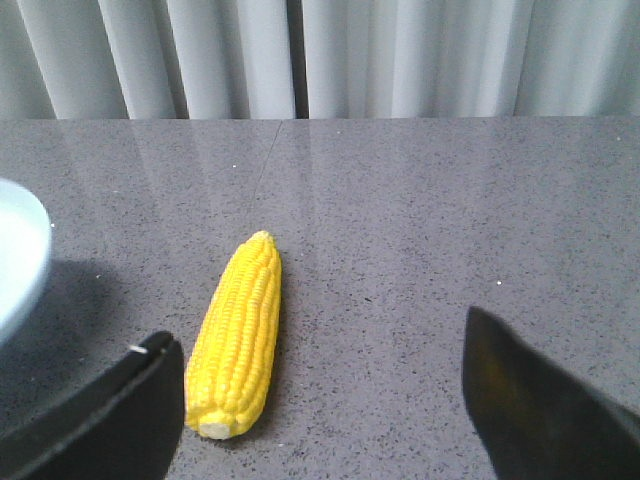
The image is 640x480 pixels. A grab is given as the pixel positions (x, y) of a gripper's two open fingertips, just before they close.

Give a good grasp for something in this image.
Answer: [[202, 322], [295, 322]]

